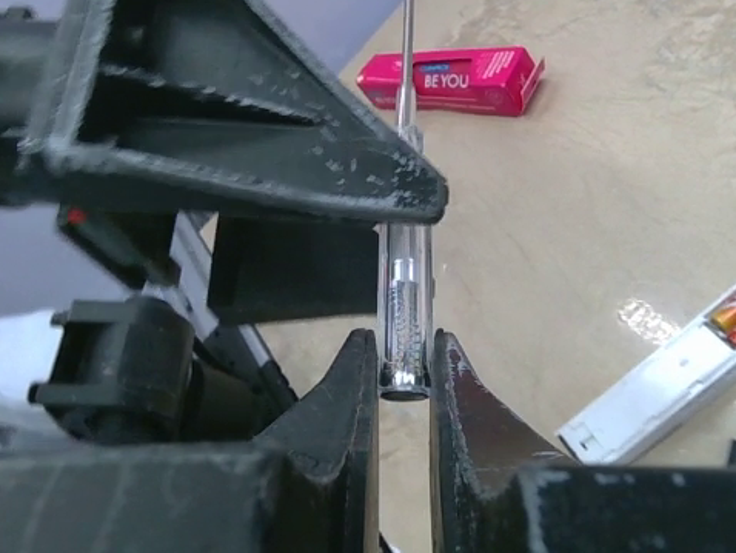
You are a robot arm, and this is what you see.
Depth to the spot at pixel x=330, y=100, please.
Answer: The depth is 142 mm.
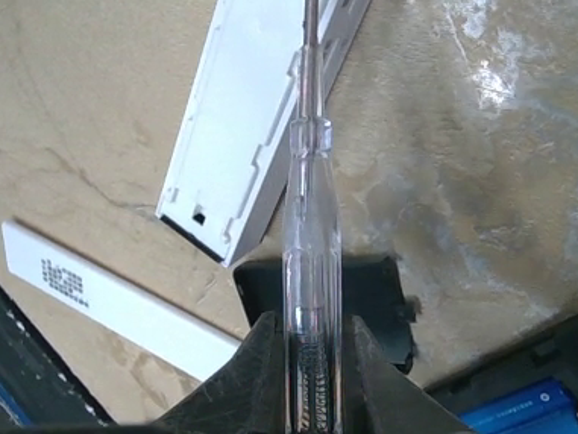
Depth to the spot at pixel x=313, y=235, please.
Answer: The depth is 125 mm.
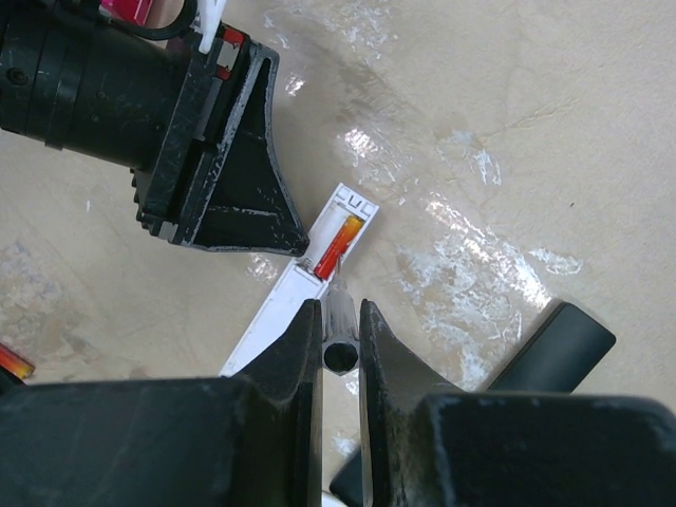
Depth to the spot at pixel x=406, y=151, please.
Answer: The depth is 271 mm.
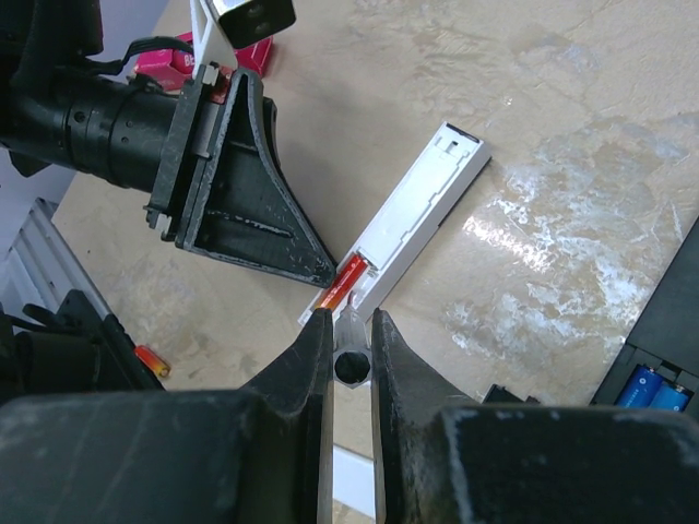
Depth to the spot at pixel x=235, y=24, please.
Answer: The depth is 235 mm.
